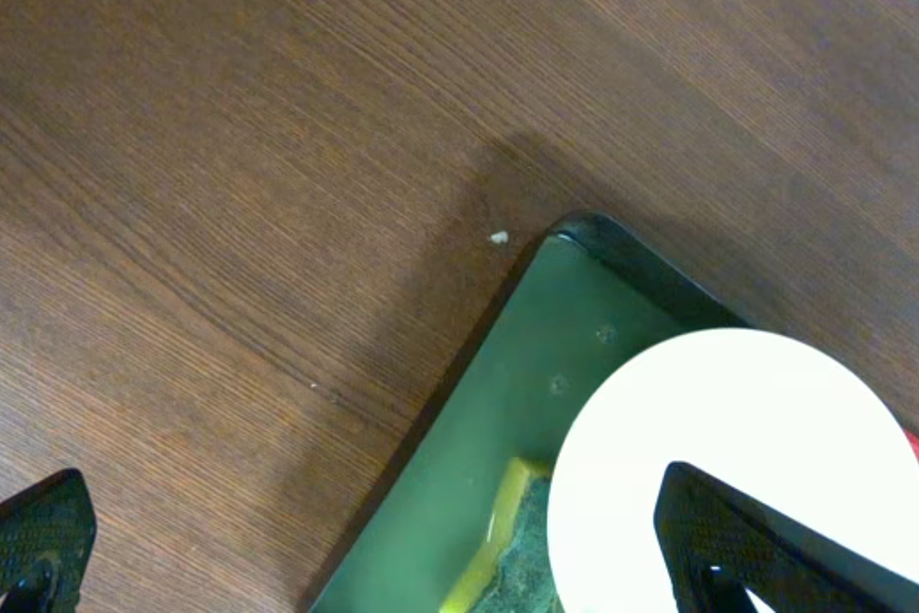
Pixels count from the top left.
**Question:** The tray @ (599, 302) is how far from the camera? Tell me briefly.
**Answer:** Close to 321 mm.

**Question:** How far apart sideways are the gripper tips and the white plate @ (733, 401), and in what direction? Tell me briefly.
**Answer:** Should be 179 mm to the right.

**Question:** Is the tray rightward of where the gripper currently is?
**Answer:** yes

